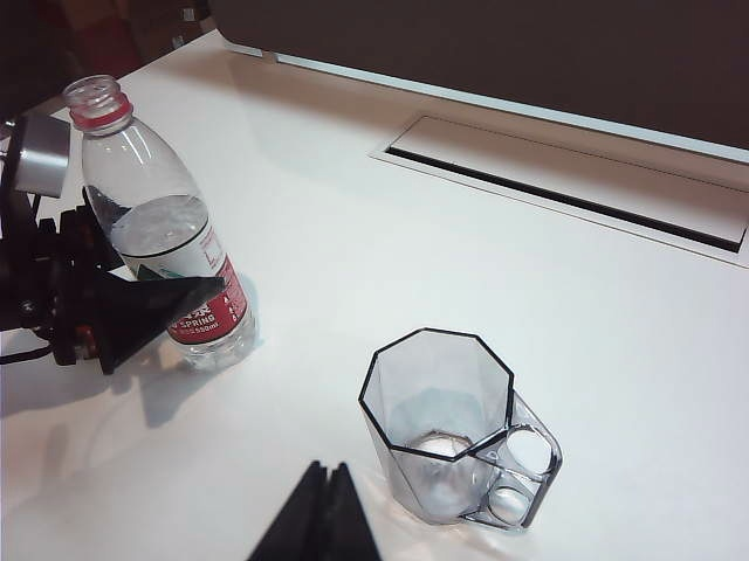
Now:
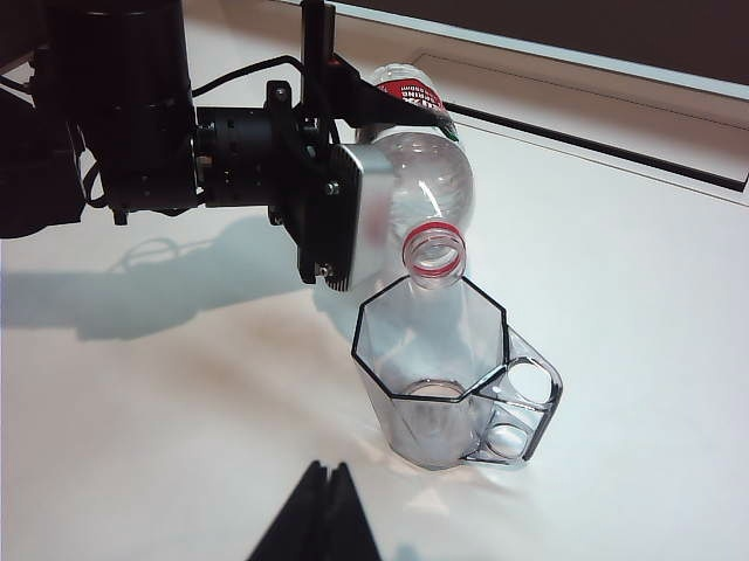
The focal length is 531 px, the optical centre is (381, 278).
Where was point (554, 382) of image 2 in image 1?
[553, 453]
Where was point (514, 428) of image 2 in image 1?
[516, 493]
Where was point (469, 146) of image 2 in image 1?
[468, 204]
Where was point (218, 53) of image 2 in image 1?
[227, 112]
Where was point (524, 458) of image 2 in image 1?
[523, 526]
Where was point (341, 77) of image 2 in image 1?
moved
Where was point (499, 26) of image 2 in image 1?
[495, 89]
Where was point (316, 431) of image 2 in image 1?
hidden
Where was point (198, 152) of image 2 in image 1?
moved
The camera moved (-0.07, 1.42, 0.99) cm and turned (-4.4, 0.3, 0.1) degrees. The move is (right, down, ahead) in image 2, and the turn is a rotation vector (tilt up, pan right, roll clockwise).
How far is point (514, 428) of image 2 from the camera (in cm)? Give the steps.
In image 1: (516, 493)
Lens distortion: small
With the camera's turn undone = (516, 493) rotated by (4.4, -0.3, -0.1) degrees = (510, 446)
Parallax in y = 446 - 428 = 18 px
Pixels from centre = 446 - 278 = 168 px
Depth = (focal length * move down - pixels from centre * move ahead) / parallax = (531 * 1.42 - 168 * 0.99) / 18 = (754.02 - 166.32) / 18 = 587.7 / 18 = 32.7 cm
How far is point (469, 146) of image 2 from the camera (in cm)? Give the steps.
In image 1: (468, 204)
Lens distortion: small
With the camera's turn undone = (468, 204) rotated by (4.4, -0.3, -0.1) degrees = (466, 162)
Parallax in y = 162 - 146 = 16 px
Pixels from centre = 162 - 278 = -116 px
Depth = (focal length * move down - pixels from centre * move ahead) / parallax = (531 * 1.42 - (-116) * 0.99) / 16 = (754.02 - (-114.84)) / 16 = 868.86 / 16 = 54.3 cm
